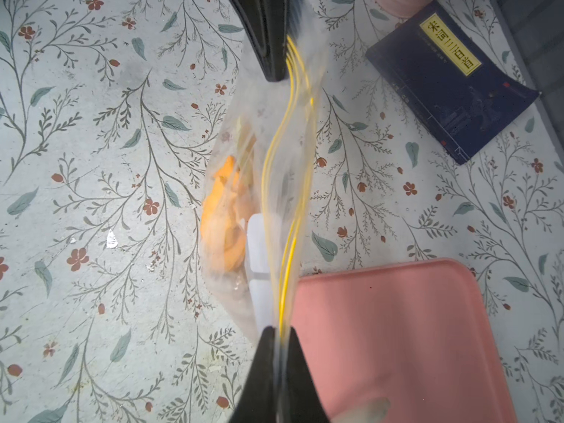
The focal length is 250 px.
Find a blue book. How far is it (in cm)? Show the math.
Location: (462, 96)
Opposite edges: (404, 23), (500, 131)
Apparent size = √((500 - 404)² + (131 - 23)²) = 144 px
Real size ≈ 17.8 cm
Depth = focal length · real size / apparent size = 250 · 17.8 / 144 = 30.9 cm
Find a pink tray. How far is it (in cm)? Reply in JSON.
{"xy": [393, 326], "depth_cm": 24.8}
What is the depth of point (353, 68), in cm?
32.1
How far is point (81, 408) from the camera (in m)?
0.200
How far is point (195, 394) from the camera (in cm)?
21.3
